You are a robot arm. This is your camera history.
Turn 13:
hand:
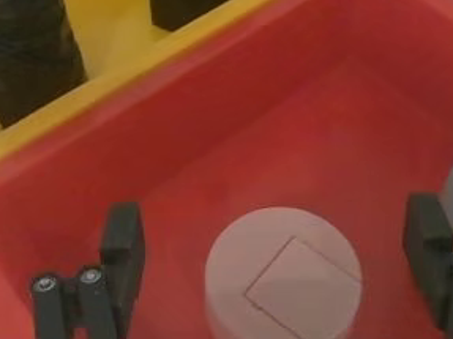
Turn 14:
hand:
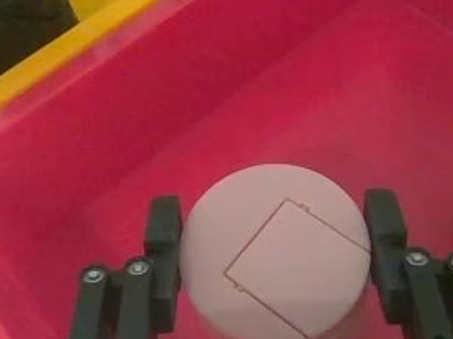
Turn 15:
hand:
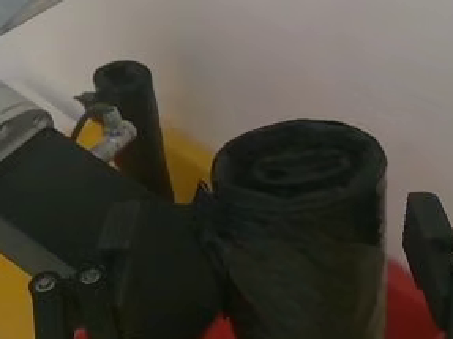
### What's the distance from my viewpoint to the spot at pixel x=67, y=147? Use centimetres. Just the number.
24.6

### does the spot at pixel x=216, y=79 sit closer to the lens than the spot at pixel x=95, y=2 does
yes

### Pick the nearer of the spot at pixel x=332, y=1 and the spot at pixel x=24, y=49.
spot at pixel x=332, y=1

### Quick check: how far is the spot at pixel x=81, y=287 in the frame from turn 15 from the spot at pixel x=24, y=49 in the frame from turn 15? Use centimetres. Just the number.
65.1

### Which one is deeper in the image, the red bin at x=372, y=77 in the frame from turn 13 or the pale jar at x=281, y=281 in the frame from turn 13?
red bin

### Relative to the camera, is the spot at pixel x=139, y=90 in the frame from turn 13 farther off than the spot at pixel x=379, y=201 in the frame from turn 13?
no

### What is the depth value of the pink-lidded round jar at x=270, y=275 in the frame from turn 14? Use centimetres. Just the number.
16.1

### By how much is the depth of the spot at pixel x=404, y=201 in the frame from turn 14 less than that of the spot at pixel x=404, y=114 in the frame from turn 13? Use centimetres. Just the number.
8.1

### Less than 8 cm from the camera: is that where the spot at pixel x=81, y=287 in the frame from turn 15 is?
no

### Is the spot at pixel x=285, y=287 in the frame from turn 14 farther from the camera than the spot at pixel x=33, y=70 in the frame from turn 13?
no

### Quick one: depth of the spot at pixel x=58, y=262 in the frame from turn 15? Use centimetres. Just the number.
21.7

